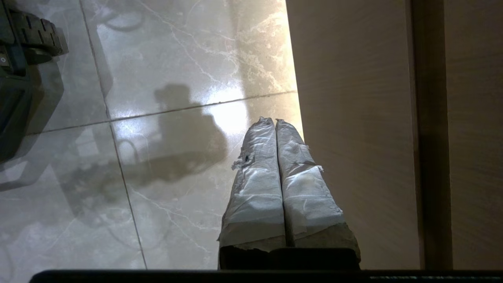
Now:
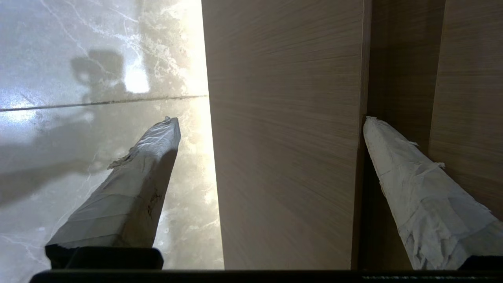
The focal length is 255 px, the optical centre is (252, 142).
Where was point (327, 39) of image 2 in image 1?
[384, 19]
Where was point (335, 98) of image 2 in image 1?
[392, 53]
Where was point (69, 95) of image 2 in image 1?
[191, 100]
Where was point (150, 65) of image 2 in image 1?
[244, 71]
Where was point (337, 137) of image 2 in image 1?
[396, 77]
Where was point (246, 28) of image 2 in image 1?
[327, 26]
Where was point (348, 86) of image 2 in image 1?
[399, 43]
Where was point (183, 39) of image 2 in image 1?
[268, 48]
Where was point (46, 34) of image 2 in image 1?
[176, 58]
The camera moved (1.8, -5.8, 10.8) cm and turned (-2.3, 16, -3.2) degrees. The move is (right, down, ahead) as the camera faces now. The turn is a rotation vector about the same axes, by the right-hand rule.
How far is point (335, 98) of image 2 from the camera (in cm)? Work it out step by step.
In image 1: (392, 53)
Lens distortion: small
Corrected for the turn = (392, 53) rotated by (2.3, -16, 3.2) degrees = (315, 57)
Disparity in y = 57 − 98 = -41 px
Pixels from centre = 57 − 142 = -85 px
Depth = (focal length × move down − pixels from centre × move ahead) / disparity = (255 × (-5.8) − (-85) × 10.8) / (-41) = (-1479 − (-918)) / (-41) = -561 / (-41) = 13.7 cm
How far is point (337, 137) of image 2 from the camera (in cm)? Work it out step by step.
In image 1: (396, 77)
Lens distortion: small
Corrected for the turn = (396, 77) rotated by (2.3, -16, 3.2) degrees = (317, 79)
Disparity in y = 79 − 137 = -58 px
Pixels from centre = 79 − 142 = -63 px
Depth = (focal length × move down − pixels from centre × move ahead) / disparity = (255 × (-5.8) − (-63) × 10.8) / (-58) = (-1479 − (-680.4)) / (-58) = -798.6 / (-58) = 13.8 cm
